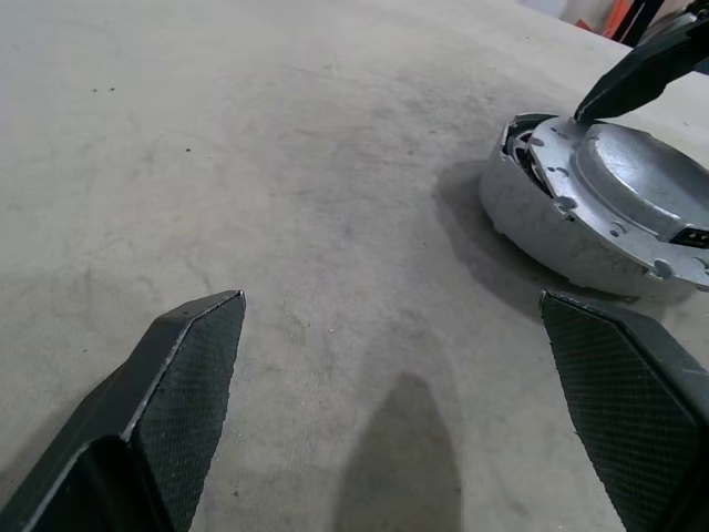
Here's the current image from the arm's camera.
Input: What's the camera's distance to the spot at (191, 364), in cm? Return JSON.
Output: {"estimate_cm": 7.4}
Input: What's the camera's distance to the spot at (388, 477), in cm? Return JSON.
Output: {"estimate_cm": 9.7}
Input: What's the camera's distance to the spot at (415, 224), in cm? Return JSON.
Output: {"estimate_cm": 16.5}
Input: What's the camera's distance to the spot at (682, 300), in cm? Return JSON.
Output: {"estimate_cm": 17.5}
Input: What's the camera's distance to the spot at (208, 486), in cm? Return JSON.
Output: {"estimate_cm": 8.7}
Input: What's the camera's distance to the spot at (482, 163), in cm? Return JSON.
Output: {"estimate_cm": 21.2}
